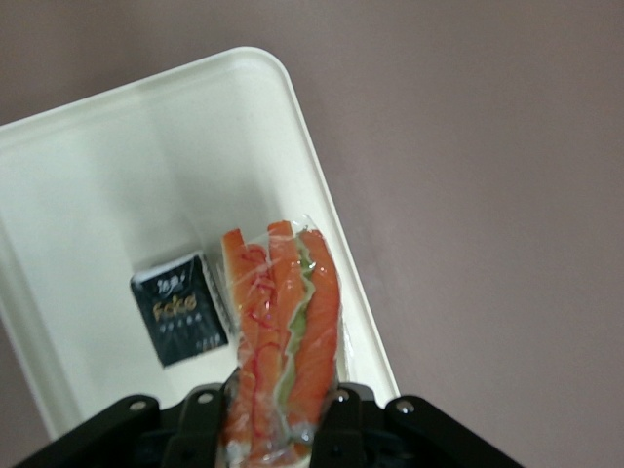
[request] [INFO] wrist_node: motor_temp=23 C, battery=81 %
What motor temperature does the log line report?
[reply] The log line reports a motor temperature of 23 C.
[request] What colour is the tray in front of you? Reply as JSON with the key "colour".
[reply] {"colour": "white"}
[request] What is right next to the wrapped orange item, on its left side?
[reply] A small dark packet with printed lettering is next to it on the left.
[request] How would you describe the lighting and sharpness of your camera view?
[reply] Dim and slightly soft
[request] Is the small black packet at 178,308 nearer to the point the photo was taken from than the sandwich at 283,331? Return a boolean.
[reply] False
